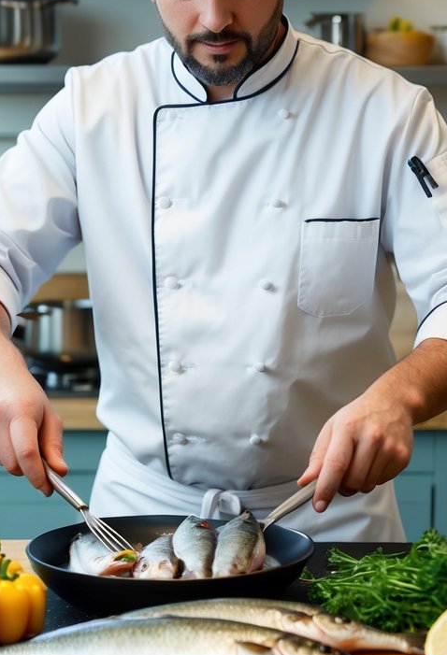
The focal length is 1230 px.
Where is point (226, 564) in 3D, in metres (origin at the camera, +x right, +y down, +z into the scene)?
(0.00, 0.25, 1.30)

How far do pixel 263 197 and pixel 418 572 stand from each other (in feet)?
2.35

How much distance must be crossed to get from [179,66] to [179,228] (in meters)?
0.27

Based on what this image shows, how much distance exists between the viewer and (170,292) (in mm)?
1839

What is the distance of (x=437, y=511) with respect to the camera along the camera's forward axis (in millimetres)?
2756

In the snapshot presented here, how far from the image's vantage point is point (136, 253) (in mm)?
1900

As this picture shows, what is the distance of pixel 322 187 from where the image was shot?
1.84 metres

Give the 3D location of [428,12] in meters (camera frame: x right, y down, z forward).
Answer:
(0.56, -0.85, 3.30)

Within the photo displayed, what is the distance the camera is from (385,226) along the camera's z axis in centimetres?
188

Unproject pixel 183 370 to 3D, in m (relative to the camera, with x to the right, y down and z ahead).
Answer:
(-0.06, 0.06, 1.83)

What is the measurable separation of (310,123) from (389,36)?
1.34 m

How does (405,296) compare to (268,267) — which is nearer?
(268,267)

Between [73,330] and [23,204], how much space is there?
1034 millimetres

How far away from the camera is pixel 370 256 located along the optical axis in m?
1.84

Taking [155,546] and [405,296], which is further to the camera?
[405,296]

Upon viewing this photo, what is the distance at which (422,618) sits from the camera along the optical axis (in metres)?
1.29

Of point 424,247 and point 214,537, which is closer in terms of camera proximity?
point 214,537

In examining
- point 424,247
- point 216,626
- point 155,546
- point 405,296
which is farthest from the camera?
point 405,296

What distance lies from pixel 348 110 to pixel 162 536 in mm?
766

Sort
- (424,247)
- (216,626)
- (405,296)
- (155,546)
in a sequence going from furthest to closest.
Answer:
1. (405,296)
2. (424,247)
3. (155,546)
4. (216,626)

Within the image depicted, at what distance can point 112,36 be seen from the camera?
3295mm

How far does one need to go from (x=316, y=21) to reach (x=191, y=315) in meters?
1.53

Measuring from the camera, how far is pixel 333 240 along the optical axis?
1.82 metres
